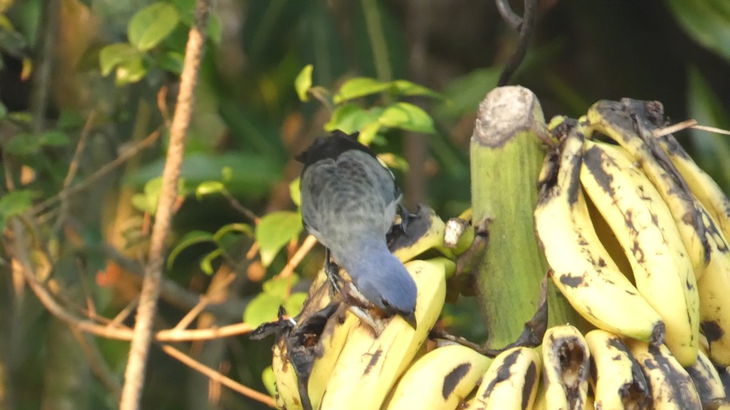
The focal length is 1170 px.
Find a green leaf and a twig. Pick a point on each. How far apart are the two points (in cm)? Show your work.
Green leaf: at (359, 88), depth ≈ 82.6 cm
Twig: at (97, 174), depth ≈ 91.0 cm
Gap across the image ≈ 21.2 cm
Depth gap = 91.0 − 82.6 = 8.4 cm
Straight-line distance = √(gap across the image² + depth gap²) = √(21.2² + 8.4²) = 22.8 cm
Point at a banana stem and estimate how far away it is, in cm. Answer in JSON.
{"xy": [510, 213], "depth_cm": 63.4}
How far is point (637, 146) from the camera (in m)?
0.625
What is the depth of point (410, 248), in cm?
63.9
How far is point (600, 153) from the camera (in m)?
0.617
